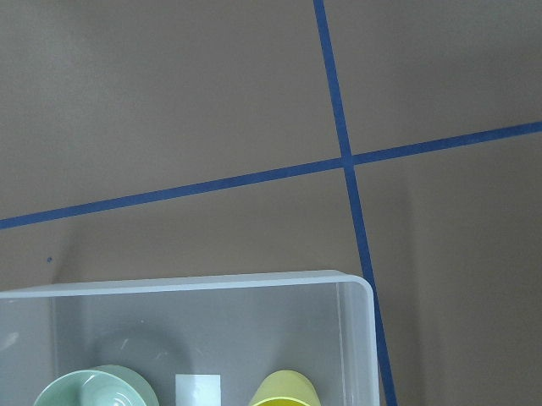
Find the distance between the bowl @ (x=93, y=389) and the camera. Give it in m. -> around 0.393 metres
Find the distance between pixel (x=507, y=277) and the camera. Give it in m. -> around 0.370 metres
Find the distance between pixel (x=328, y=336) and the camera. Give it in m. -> around 0.379 metres
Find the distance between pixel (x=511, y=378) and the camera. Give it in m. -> around 0.366 metres
